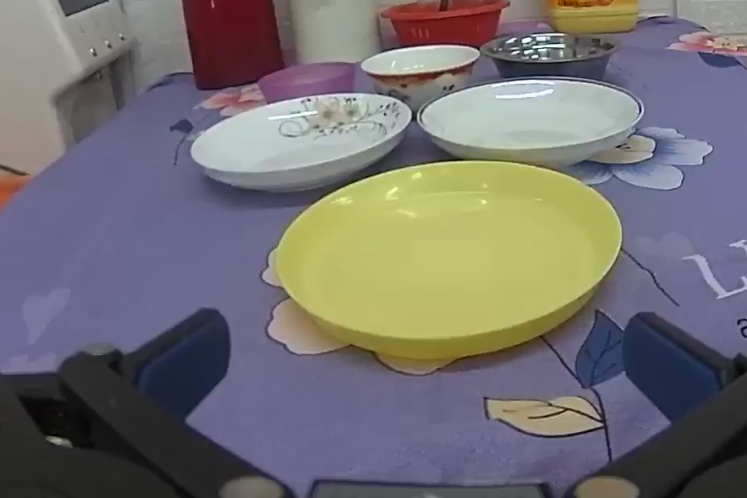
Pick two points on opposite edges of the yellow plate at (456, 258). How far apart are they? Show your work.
Real size ≈ 17.3 cm
Opposite edges: (279, 277), (620, 243)
Apparent size = √((620 - 279)² + (277 - 243)²) = 343 px
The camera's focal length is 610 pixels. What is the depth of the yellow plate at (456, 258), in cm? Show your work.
Depth = focal length × real size / apparent size = 610 × 17.3 / 343 = 30.8 cm
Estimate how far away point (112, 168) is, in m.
0.527
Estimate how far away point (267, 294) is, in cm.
31.3
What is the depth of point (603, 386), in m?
0.214
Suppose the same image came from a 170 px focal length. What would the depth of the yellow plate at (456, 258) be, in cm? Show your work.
Depth = focal length × real size / apparent size = 170 × 17.3 / 343 = 8.6 cm
